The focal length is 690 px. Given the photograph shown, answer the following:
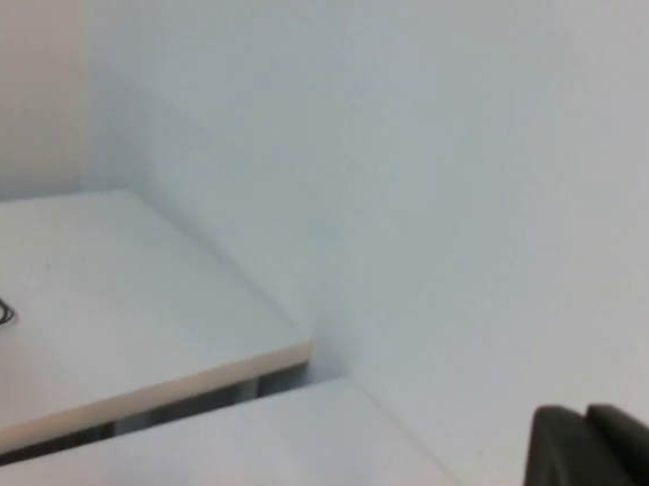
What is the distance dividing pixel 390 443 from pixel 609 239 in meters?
0.378

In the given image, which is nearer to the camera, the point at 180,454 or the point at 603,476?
the point at 603,476

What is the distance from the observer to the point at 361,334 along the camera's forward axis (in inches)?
33.56

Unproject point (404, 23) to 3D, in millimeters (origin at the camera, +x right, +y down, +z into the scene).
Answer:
(85, -233, 755)

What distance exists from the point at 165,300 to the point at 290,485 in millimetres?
423

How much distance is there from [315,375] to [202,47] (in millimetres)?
547

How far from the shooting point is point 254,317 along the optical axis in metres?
1.058

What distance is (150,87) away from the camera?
4.130 ft

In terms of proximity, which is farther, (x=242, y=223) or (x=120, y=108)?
(x=120, y=108)

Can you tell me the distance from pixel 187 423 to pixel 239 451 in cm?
7.2

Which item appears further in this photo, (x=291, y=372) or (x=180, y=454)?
(x=291, y=372)

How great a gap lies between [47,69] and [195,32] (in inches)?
16.83

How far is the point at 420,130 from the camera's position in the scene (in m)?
0.747

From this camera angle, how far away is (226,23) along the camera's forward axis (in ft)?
3.418

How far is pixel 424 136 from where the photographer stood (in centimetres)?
74.5

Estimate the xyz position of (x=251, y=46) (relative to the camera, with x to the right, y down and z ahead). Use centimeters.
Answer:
(-10.4, -27.8, 99.5)

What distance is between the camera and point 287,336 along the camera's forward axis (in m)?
1.013

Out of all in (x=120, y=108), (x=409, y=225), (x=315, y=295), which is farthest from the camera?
(x=120, y=108)

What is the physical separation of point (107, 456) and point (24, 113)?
0.903 metres

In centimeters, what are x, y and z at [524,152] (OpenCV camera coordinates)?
(18.2, -8.2, 64.6)

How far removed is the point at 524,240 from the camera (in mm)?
651

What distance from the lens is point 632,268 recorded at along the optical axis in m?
0.565

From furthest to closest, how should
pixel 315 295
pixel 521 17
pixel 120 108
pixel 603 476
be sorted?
pixel 120 108, pixel 315 295, pixel 521 17, pixel 603 476
